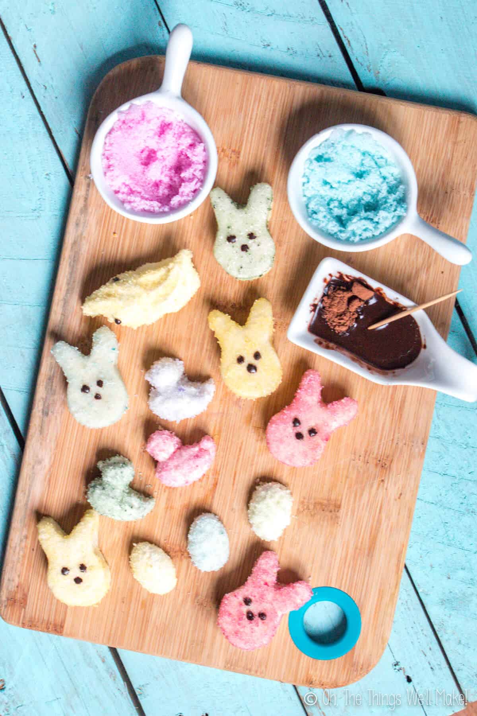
- Compute the depth of the white marshmallow bunny at pixel (94, 380) in camera coordinates. I need it in meters. Digits only.
= 0.440
- Find the depth of the wooden toothpick. I need it in meters. Digits only.
= 0.427
- In this picture, how far from the camera is the pink marshmallow bunny at pixel (259, 605) in meters? Digits only.
= 0.444
- Find the depth of the spot at pixel (46, 302). I need it in meters. Digits only.
= 0.464
